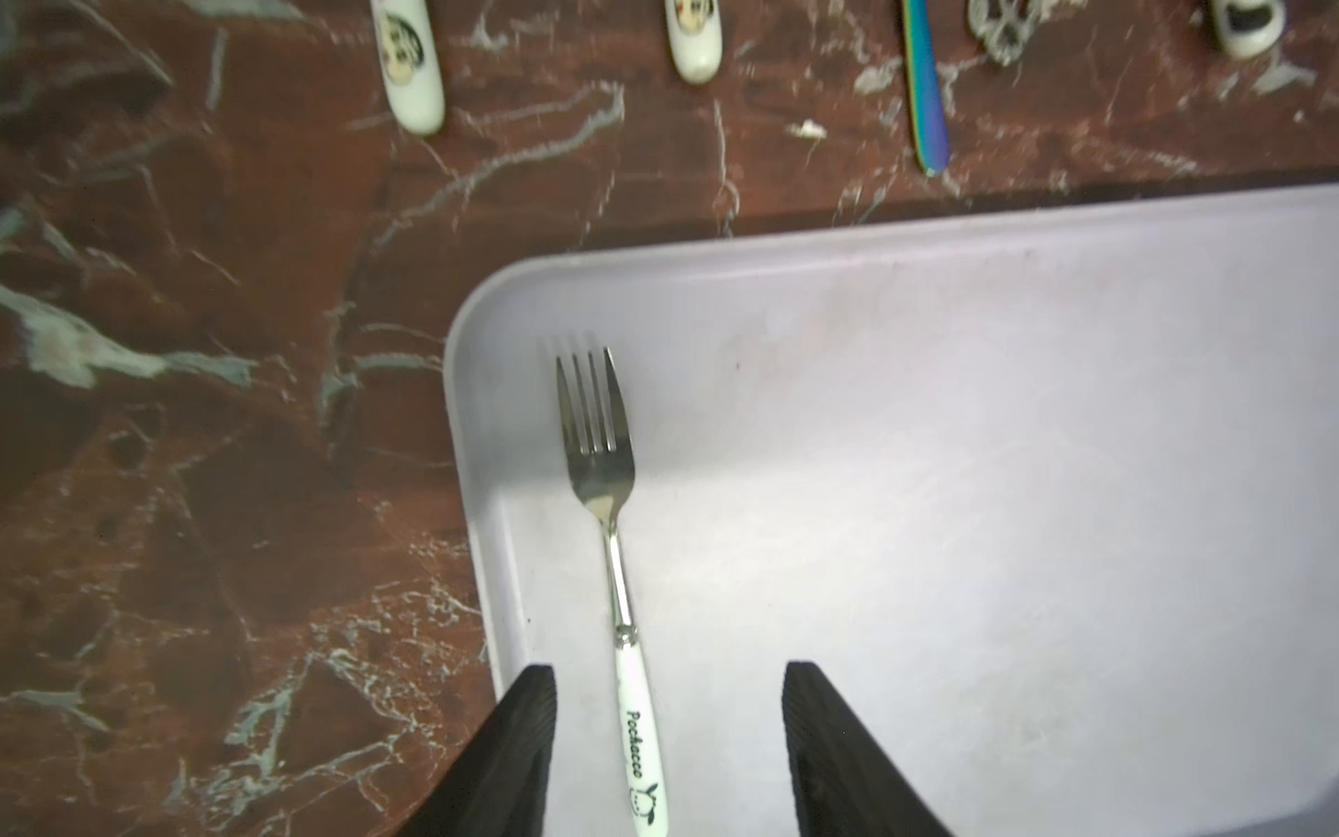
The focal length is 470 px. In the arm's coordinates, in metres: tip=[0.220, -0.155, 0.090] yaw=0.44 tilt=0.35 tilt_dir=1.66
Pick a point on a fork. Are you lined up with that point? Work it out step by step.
Fork: pixel (598, 464)
Spot straight below the gripper: (642, 532)
Gap right in the image: about -0.015 m
Gap up in the image: about 0.025 m
Image right, in the arm's axes = (cos(yaw), sin(yaw)) = (cos(0.44), sin(0.44)) = (0.905, 0.426)
Image up, in the arm's axes = (-sin(yaw), cos(yaw)) = (-0.426, 0.905)
Move = gap right * image right + gap up * image up = -0.015 * (0.905, 0.426) + 0.025 * (-0.426, 0.905) = (-0.024, 0.016) m
Goal = tip + move = (0.220, -0.155) + (-0.024, 0.016) = (0.196, -0.139) m
Distance to move = sqrt((-0.024)^2 + 0.016^2) = 0.029 m
Lined up (within 0.02 m)? 0.029 >= 0.02, so no
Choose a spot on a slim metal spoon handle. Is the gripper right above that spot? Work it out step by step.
Slim metal spoon handle: pixel (928, 94)
Spot straight below the gripper: (642, 532)
Gap right in the image: about 0.100 m
Gap up in the image: about 0.142 m
Image right, in the arm's axes = (cos(yaw), sin(yaw)) = (cos(0.44), sin(0.44)) = (0.905, 0.426)
Image up, in the arm's axes = (-sin(yaw), cos(yaw)) = (-0.426, 0.905)
Move = gap right * image right + gap up * image up = 0.100 * (0.905, 0.426) + 0.142 * (-0.426, 0.905) = (0.030, 0.171) m
Goal = tip + move = (0.220, -0.155) + (0.030, 0.171) = (0.250, 0.016) m
Distance to move = sqrt(0.030^2 + 0.171^2) = 0.174 m
Lined up (within 0.02 m)? 0.174 >= 0.02, so no
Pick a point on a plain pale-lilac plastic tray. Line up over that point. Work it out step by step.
Plain pale-lilac plastic tray: pixel (1015, 508)
Spot straight below the gripper: (642, 532)
Gap right in the image: about 0.146 m
Gap up in the image: about 0.003 m
Image right, in the arm's axes = (cos(yaw), sin(yaw)) = (cos(0.44), sin(0.44)) = (0.905, 0.426)
Image up, in the arm's axes = (-sin(yaw), cos(yaw)) = (-0.426, 0.905)
Move = gap right * image right + gap up * image up = 0.146 * (0.905, 0.426) + 0.003 * (-0.426, 0.905) = (0.131, 0.065) m
Goal = tip + move = (0.220, -0.155) + (0.131, 0.065) = (0.351, -0.090) m
Distance to move = sqrt(0.131^2 + 0.065^2) = 0.146 m
Already lined up (within 0.02 m)? 0.146 >= 0.02, so no
